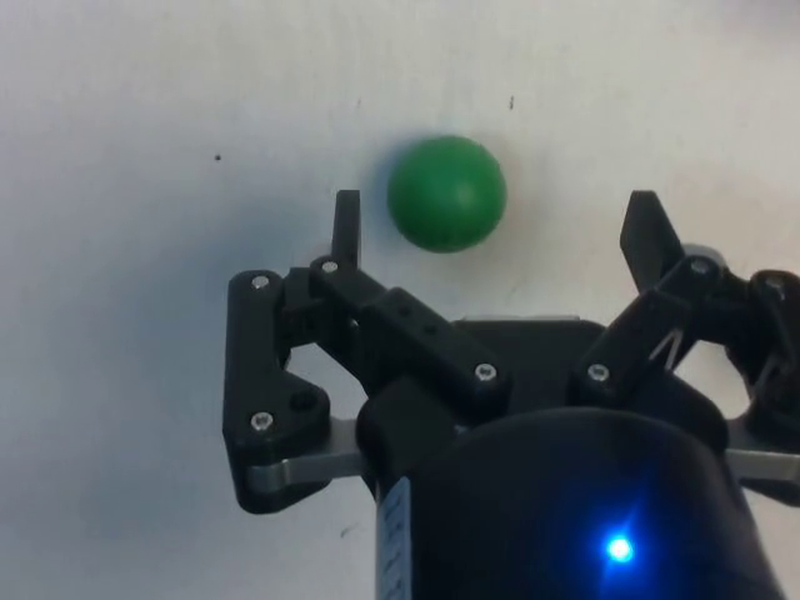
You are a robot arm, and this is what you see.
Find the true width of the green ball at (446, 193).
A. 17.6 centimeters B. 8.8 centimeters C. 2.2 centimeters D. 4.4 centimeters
D. 4.4 centimeters
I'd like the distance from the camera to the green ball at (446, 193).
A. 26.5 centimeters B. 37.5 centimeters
A. 26.5 centimeters
